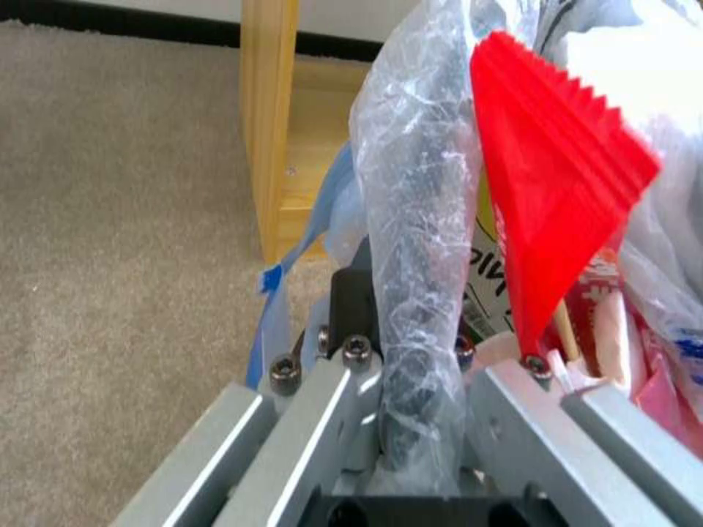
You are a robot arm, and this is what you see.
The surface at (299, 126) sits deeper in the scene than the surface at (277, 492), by 62.1 centimetres.
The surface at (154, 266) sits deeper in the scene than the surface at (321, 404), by 46.5 centimetres.
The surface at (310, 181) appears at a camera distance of 60.0 centimetres.
